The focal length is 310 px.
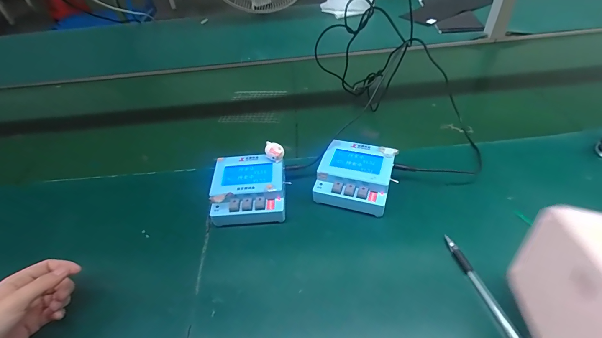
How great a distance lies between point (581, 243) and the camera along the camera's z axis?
0.24 meters

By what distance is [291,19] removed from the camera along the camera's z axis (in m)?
1.06

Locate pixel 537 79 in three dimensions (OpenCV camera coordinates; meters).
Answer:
(0.645, -0.244, 0.844)

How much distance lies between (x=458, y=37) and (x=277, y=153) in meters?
0.70

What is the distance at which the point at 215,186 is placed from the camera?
1.418 ft

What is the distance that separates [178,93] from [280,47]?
378 mm

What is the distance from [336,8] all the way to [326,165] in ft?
2.60

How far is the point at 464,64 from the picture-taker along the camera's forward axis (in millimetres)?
861

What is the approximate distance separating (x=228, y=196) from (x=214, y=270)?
97mm

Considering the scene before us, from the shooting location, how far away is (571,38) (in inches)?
30.58

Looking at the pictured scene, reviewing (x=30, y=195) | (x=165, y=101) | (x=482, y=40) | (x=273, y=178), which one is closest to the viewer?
(x=273, y=178)

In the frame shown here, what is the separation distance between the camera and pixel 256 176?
0.45 m

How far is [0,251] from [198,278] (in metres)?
0.50

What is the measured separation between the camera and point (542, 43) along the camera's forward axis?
80.3cm

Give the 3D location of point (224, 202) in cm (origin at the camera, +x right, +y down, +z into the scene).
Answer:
(-10.5, 4.5, 42.3)

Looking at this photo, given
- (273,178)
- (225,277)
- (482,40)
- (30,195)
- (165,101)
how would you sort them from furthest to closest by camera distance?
(165,101), (482,40), (30,195), (273,178), (225,277)

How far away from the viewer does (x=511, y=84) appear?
869 mm

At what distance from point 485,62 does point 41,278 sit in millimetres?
1030

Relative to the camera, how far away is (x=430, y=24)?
0.91 metres

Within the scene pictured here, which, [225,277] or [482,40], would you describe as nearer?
[225,277]

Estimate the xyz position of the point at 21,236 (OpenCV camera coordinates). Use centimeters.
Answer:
(-51.5, 12.5, 56.9)

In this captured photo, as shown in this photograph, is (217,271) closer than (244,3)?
Yes

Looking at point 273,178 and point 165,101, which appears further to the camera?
point 165,101
